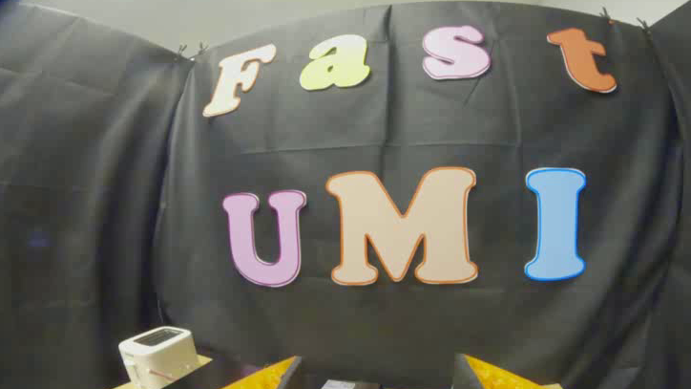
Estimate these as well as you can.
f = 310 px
Which of the two, the white pop-up toaster at (156,355) or pixel (296,87), is further from the camera?
Pixel (296,87).
In terms of distance from the camera, does pixel (226,76) exceed pixel (506,220)? True or false?
True.
Could you work out the distance between pixel (276,248) and the white pop-up toaster at (156,355)? No need to be exact.
About 46 cm.
